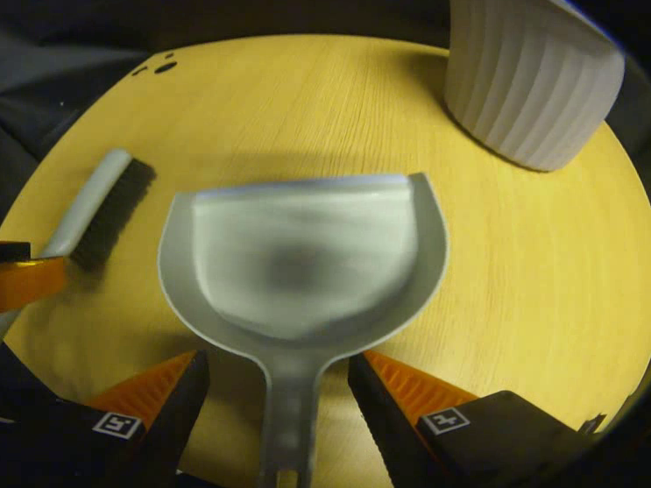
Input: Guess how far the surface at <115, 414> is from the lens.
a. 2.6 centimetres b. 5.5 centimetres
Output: b. 5.5 centimetres
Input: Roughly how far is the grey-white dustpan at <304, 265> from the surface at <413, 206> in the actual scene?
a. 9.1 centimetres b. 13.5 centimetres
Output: a. 9.1 centimetres
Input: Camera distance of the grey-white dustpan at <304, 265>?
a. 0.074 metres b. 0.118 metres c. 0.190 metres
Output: c. 0.190 metres
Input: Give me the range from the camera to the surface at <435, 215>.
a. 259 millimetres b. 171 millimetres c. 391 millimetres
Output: b. 171 millimetres
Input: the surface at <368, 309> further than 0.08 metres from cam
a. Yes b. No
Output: a. Yes
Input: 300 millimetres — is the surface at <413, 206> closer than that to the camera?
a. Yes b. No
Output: a. Yes
